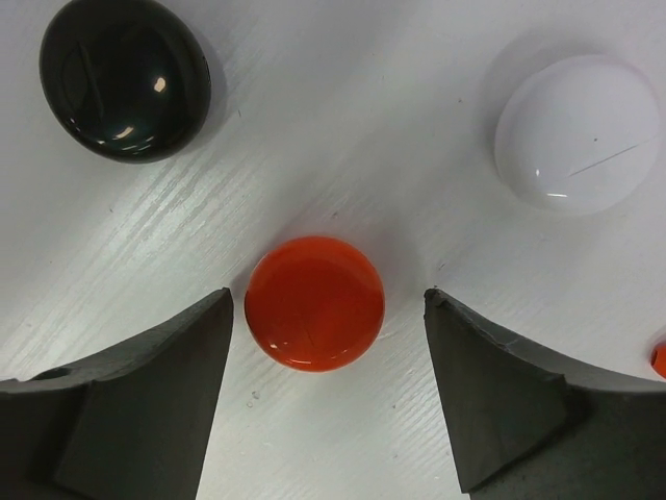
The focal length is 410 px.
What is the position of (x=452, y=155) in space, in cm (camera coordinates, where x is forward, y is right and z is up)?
(14.0, 4.1, 3.3)

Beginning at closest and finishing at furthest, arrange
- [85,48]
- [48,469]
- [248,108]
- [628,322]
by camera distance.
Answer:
1. [48,469]
2. [85,48]
3. [248,108]
4. [628,322]

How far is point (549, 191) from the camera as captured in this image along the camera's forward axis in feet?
0.42

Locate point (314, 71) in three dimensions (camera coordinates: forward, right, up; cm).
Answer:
(13.3, -0.6, 5.9)

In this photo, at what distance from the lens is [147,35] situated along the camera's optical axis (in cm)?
11.4

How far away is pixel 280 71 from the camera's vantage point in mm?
133

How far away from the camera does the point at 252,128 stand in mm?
137

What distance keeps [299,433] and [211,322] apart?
0.07 metres

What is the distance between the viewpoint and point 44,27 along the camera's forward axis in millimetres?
129

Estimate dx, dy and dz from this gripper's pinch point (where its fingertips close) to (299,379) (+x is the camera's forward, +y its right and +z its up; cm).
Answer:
(1.4, -1.2, -3.5)

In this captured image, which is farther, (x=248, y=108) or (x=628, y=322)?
(x=628, y=322)

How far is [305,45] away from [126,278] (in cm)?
10.5

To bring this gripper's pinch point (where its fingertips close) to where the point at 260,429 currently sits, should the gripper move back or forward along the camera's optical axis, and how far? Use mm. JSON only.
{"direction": "forward", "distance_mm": 20}

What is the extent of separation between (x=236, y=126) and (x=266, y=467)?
14.0 centimetres

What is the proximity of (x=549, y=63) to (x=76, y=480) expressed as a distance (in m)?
0.16

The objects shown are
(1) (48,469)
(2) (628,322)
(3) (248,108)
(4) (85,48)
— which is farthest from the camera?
(2) (628,322)

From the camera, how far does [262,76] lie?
0.13 m

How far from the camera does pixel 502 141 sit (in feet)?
0.43

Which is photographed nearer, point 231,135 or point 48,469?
point 48,469

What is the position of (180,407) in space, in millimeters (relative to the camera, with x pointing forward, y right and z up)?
(99, -37, -38)

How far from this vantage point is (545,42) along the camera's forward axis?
0.13 meters

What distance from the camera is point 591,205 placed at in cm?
12.8

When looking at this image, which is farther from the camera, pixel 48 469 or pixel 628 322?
pixel 628 322

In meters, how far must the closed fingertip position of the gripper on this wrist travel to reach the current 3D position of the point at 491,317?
0.06

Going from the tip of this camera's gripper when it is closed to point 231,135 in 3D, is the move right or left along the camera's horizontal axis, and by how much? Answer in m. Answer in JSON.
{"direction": "left", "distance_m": 0.033}

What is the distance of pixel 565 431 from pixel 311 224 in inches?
4.01

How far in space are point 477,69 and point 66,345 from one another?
0.599 feet
